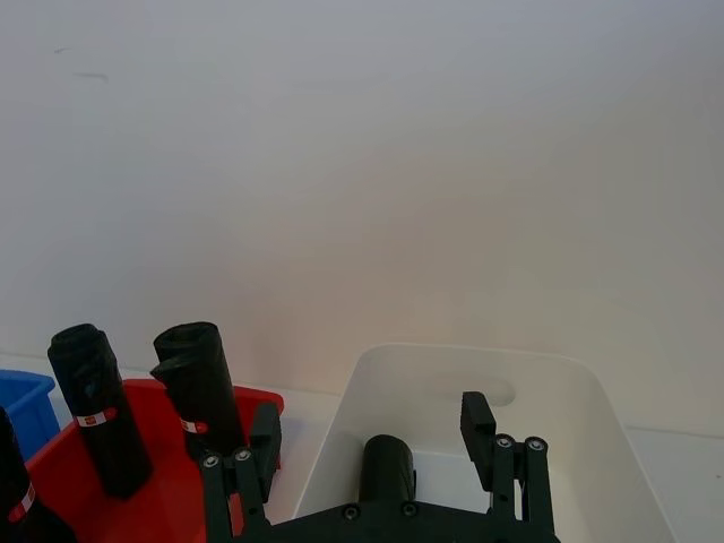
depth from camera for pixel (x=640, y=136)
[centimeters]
Approximately 34.1 centimeters
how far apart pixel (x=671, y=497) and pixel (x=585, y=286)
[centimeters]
Approximately 19.3 centimeters
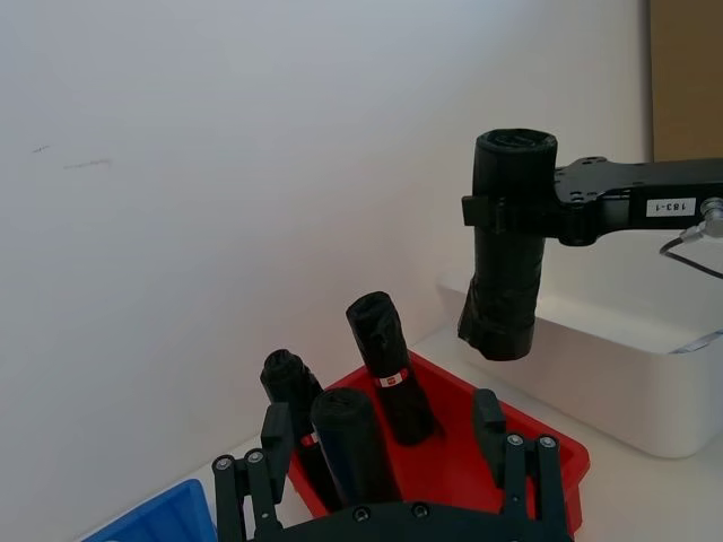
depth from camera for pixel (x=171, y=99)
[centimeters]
Approximately 43.4 centimeters
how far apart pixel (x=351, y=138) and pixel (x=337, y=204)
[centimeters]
Approximately 8.1 centimeters
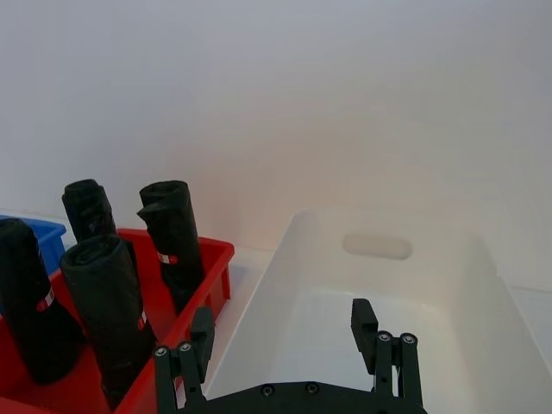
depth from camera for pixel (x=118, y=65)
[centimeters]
Approximately 45.5 centimeters
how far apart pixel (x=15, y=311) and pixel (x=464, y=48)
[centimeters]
Approximately 48.0 centimeters
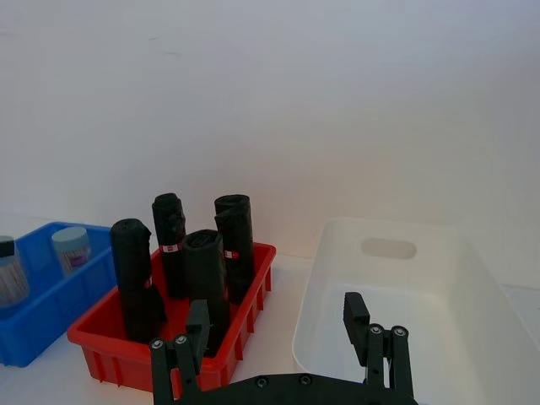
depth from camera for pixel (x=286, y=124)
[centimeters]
Approximately 53.4 centimeters
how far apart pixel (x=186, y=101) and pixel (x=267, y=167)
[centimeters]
Approximately 17.8 centimeters
